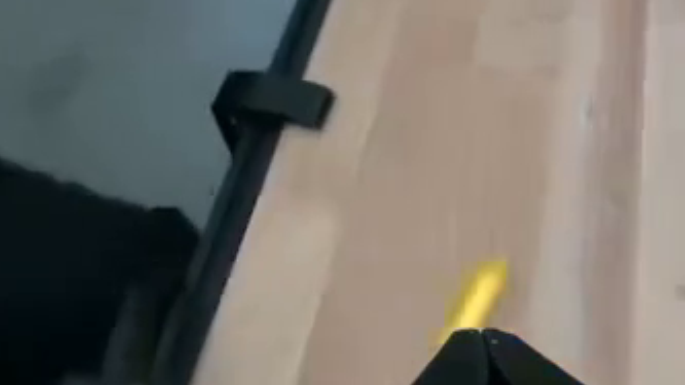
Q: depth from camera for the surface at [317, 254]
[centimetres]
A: 30.8 cm
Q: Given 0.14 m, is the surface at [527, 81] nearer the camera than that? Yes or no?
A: No
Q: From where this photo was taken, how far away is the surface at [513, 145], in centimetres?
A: 33.2 cm
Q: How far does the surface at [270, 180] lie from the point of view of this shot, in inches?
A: 13.1 in
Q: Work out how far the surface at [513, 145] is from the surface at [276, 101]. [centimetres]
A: 12.1 cm
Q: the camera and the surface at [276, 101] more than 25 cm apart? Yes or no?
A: Yes
